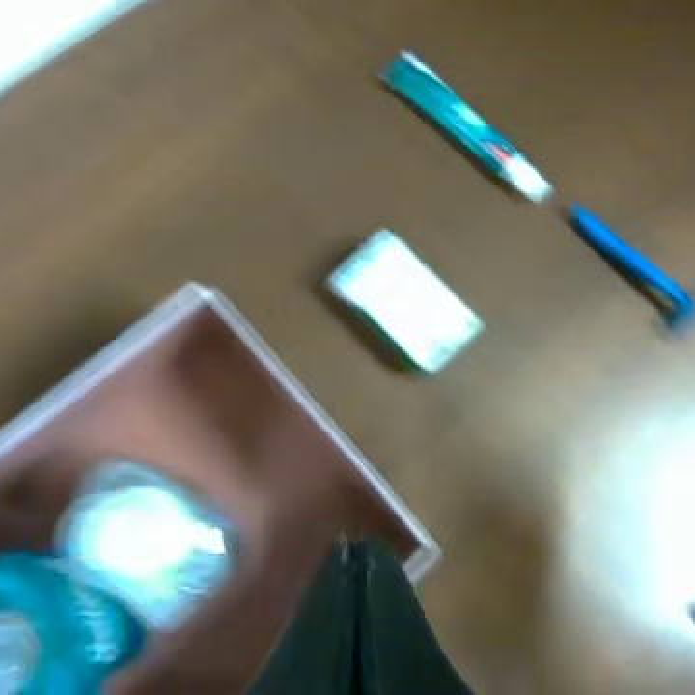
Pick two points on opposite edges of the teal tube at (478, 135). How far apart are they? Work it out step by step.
Real size ~ 15.9 cm
Edge pixels: (393, 63), (549, 195)
Size in pixels = sqrt((549 - 393)**2 + (195 - 63)**2) = 204 px
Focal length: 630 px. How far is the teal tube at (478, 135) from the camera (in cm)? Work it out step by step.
Distance = focal length * real size / size in pixels = 630 * 15.9 / 204 = 49.1 cm
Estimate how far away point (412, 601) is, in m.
0.07
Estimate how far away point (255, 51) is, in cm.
48.9
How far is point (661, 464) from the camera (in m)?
0.44
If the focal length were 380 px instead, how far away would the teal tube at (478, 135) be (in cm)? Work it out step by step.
Distance = focal length * real size / size in pixels = 380 * 15.9 / 204 = 29.6 cm
